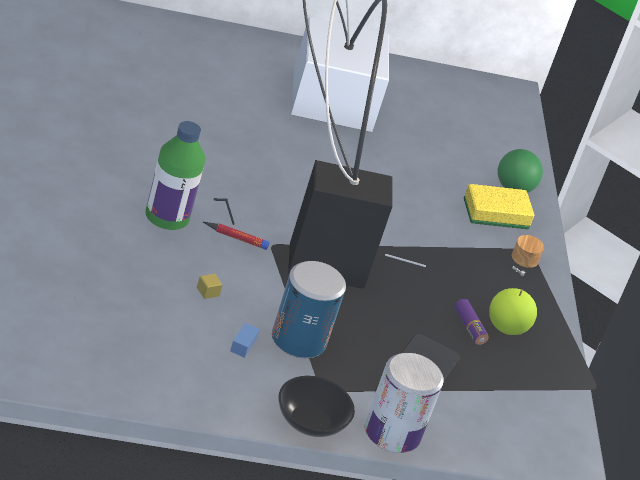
Give an estimate of the distance between pixel x=221, y=229 and the bottle seen at x=176, y=179. Measure in cm. Leave out the unit. -> 11
Not the pixel distance, the real one: how far is the block seen at x=244, y=340 from the battery seen at x=471, y=322? Measure in cm. Leave out the unit. -> 33
What's the camera's distance to the battery seen at x=471, y=322? Measure in cm. Leave out the unit. -> 279
distance pixel x=124, y=161 and the bowl seen at x=315, y=406
Measure in cm. Leave out the unit. -> 51
